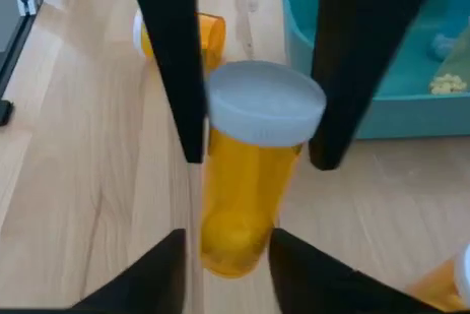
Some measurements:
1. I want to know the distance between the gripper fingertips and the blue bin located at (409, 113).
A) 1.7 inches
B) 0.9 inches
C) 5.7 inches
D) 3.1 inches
C
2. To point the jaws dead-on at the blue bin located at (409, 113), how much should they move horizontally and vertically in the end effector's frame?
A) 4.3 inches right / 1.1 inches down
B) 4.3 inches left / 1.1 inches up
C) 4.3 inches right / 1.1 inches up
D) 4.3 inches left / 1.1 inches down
C
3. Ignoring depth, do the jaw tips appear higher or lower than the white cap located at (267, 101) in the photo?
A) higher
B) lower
B
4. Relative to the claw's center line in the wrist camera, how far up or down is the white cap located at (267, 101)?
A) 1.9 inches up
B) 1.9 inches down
A
